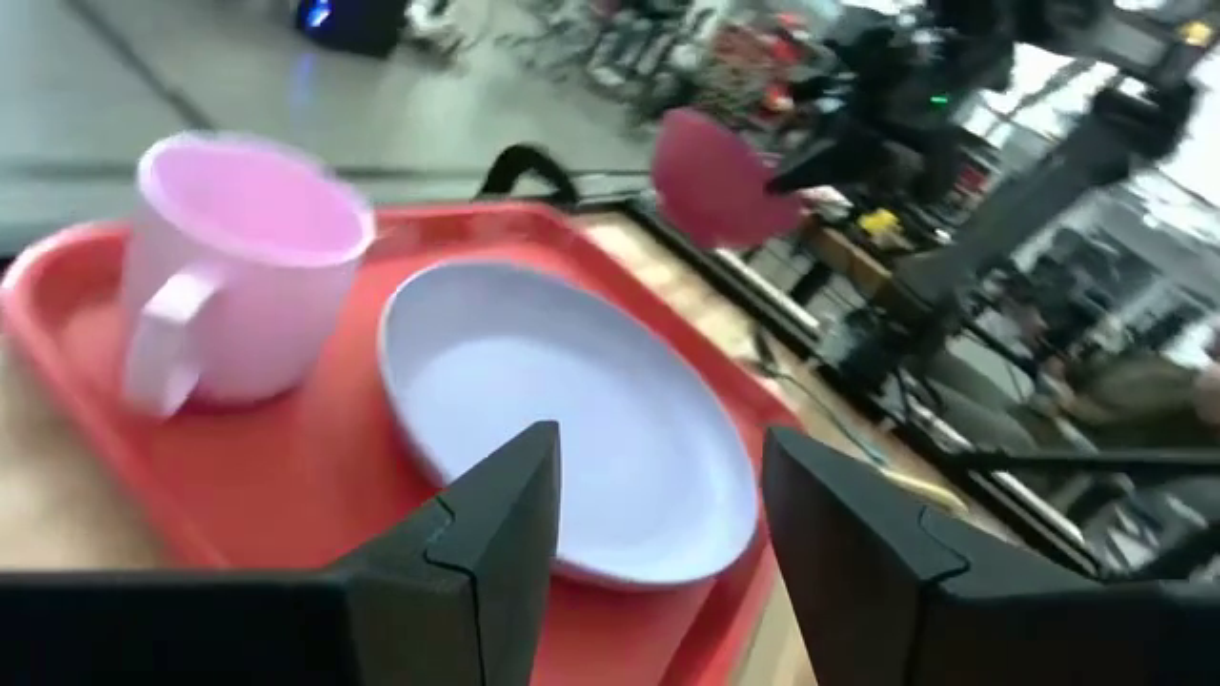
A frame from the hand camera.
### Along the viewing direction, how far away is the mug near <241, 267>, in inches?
9.0

